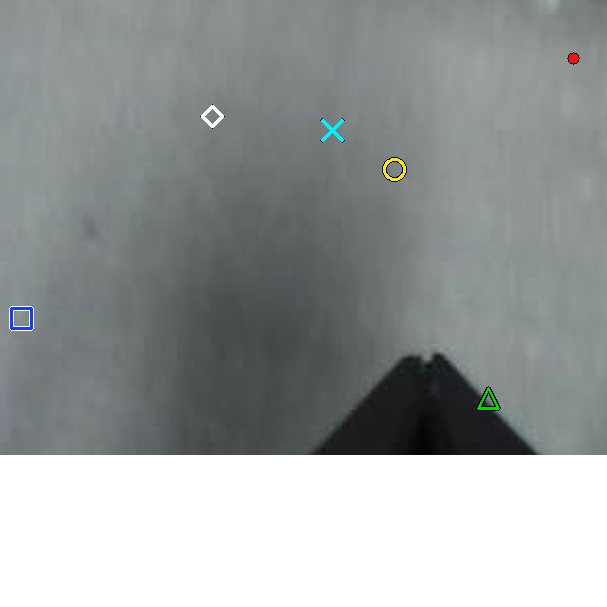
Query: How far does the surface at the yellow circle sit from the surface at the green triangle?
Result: Somewhere around 9.7 centimeters.
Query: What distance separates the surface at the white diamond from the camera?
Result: The surface at the white diamond sits about 36.7 centimeters away.
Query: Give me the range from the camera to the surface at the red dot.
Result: That's 41.2 centimeters.
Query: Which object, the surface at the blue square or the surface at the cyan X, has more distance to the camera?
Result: My answer is the surface at the cyan X.
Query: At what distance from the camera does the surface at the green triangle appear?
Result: Around 33.7 centimeters.
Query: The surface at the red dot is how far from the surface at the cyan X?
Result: Approximately 12.3 centimeters.
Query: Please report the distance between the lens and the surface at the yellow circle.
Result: Maybe 37.1 centimeters.
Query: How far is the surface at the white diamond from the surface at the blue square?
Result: Somewhere around 10.2 centimeters.
